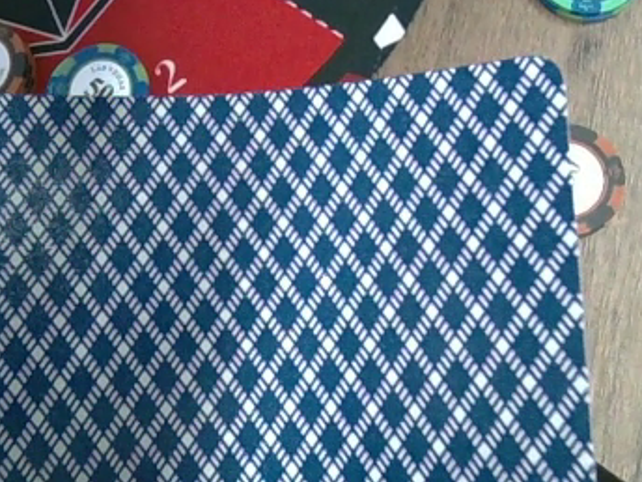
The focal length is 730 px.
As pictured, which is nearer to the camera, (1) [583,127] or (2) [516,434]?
(2) [516,434]

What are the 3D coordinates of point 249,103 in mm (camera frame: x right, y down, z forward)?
(-7, -14, 74)

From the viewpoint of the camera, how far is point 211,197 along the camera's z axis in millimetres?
72

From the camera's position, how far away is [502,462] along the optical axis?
0.217 ft

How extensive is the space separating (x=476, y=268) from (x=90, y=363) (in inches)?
1.48

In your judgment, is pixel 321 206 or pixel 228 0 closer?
pixel 321 206

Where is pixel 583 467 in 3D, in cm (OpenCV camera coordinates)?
(2.2, 1.9, 6.6)

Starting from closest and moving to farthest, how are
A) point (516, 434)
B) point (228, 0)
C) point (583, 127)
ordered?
1. point (516, 434)
2. point (583, 127)
3. point (228, 0)

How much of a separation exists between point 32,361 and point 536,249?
0.159 feet

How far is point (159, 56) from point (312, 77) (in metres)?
0.064

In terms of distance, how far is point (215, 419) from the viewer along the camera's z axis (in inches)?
2.73

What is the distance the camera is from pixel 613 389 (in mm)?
266

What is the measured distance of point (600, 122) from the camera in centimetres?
27.3

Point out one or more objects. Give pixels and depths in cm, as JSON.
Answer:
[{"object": "brown chip", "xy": [603, 184], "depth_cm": 26.3}, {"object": "card", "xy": [275, 352], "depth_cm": 6.9}, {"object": "blue-edged chip", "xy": [97, 71], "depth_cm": 28.2}]

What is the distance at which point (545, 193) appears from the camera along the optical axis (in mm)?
68

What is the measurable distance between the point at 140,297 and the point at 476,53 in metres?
0.236

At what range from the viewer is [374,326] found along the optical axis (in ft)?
0.225

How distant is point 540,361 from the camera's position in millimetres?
67
